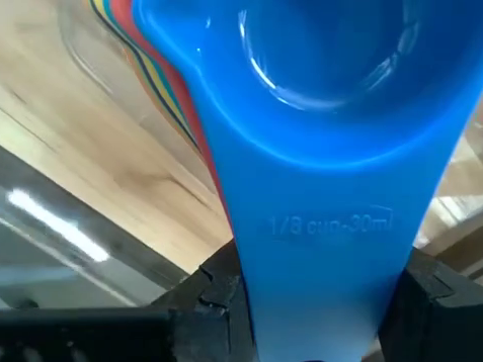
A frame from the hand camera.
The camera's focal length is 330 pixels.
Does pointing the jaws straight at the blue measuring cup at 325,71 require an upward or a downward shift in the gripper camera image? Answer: Up.
